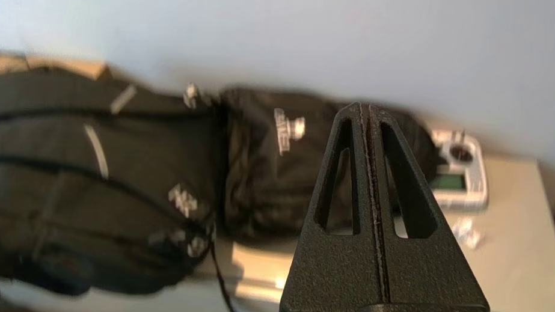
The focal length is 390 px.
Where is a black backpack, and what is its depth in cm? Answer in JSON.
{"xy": [87, 159], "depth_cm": 49.1}
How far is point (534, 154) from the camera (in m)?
0.81
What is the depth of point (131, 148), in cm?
53.1
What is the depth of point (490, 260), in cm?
65.4
